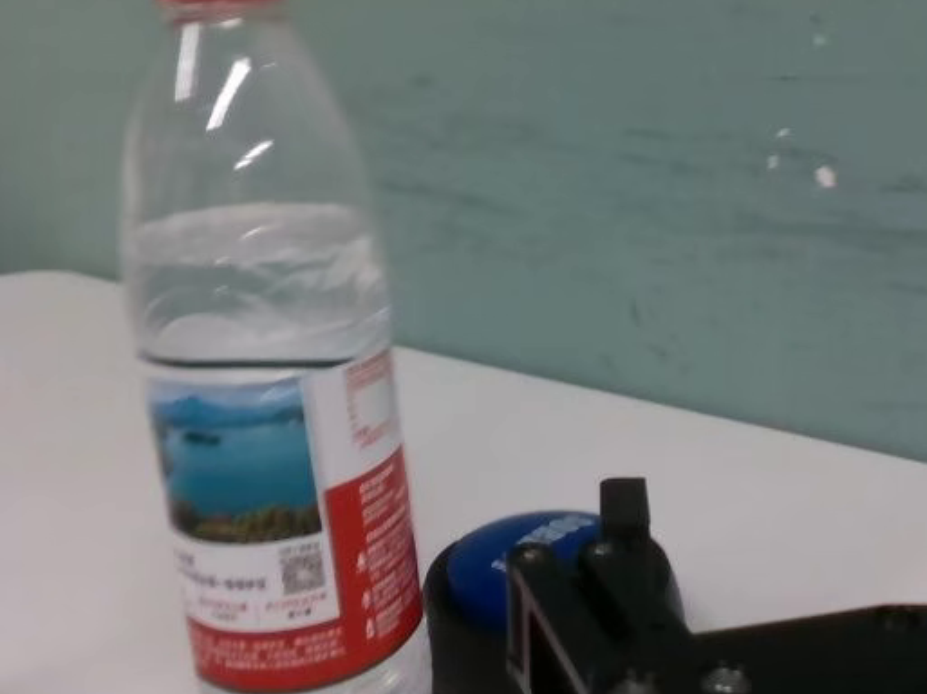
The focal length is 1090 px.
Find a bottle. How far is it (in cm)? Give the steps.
Location: (250, 246)
Endpoints: (140, 354), (387, 323)
Apparent span = sqrt((387 - 140)**2 + (354 - 323)**2) = 249 px
True span ~ 5.9 cm
Distance from the camera = focal length * true span / apparent span = 1090 * 5.9 / 249 = 25.8 cm
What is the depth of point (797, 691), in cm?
10.8
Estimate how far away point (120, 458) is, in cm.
54.5
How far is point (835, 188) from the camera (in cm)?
48.0
